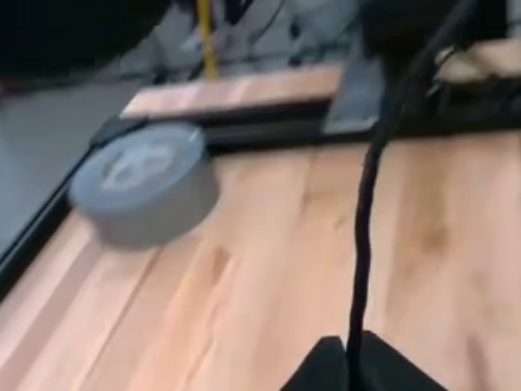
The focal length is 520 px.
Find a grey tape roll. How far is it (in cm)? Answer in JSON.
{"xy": [145, 183], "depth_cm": 47.4}
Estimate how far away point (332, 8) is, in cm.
254.8
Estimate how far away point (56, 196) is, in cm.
55.5
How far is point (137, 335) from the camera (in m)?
0.409
